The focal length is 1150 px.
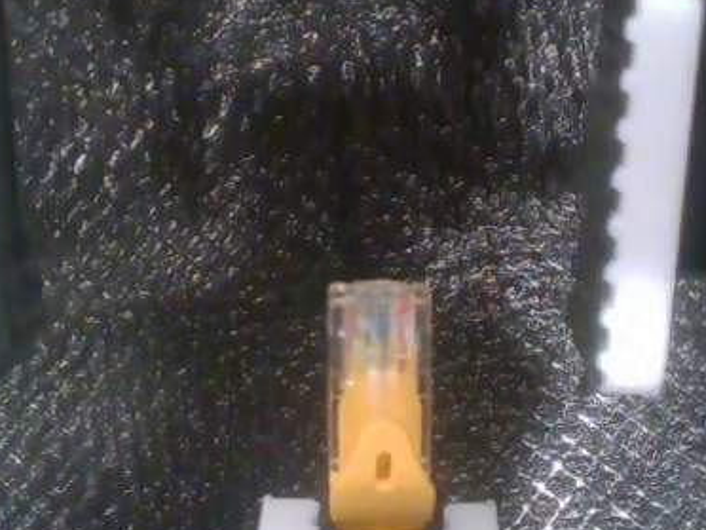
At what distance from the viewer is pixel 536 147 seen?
394 mm

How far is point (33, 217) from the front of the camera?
407 millimetres

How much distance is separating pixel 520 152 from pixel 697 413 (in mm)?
105

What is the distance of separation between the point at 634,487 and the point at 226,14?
0.213 meters

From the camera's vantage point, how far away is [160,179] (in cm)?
40.3

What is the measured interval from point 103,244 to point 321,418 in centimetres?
9.7

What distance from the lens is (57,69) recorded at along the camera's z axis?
16.09 inches

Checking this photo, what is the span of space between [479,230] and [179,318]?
107 millimetres

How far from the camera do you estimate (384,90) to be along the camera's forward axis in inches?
15.70

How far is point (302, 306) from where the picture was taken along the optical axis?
396 mm

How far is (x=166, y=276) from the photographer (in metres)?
0.401

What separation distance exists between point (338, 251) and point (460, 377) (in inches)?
2.34

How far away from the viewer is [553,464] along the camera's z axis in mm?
385

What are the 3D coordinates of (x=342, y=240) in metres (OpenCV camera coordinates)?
(-0.004, -0.008, 0.396)

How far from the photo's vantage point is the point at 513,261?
1.284ft

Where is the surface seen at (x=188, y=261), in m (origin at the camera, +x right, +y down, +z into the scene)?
(-0.056, -0.001, 0.400)

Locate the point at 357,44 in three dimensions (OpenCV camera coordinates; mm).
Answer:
(2, -76, 401)

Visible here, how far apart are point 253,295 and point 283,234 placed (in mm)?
23
